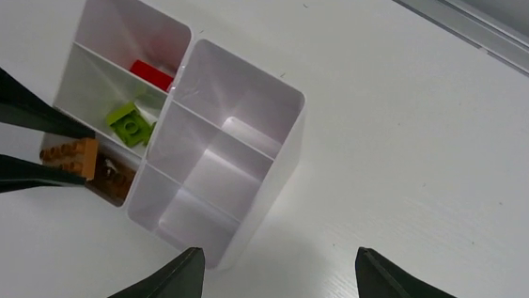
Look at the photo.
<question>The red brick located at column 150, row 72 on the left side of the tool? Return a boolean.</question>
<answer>true</answer>
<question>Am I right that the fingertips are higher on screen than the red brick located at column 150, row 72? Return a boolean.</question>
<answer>False.</answer>
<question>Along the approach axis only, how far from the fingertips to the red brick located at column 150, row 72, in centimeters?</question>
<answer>The red brick located at column 150, row 72 is 25.0 cm ahead.</answer>
